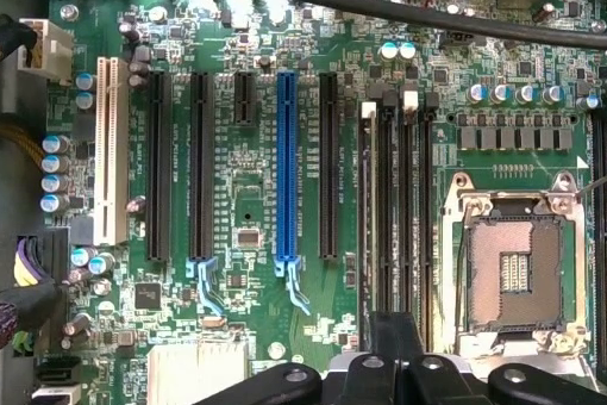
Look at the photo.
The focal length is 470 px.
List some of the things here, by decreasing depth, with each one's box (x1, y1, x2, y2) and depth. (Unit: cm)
- black memory slot: [374, 107, 395, 312], 23.6 cm
- black memory slot: [398, 111, 417, 312], 23.5 cm
- black memory slot: [418, 110, 434, 351], 23.5 cm
- black memory slot: [319, 73, 339, 260], 22.9 cm
- black memory slot: [188, 73, 214, 260], 22.4 cm
- blue expansion slot: [275, 71, 309, 314], 22.3 cm
- black memory slot: [145, 71, 173, 262], 22.1 cm
- white expansion slot: [94, 58, 129, 245], 21.5 cm

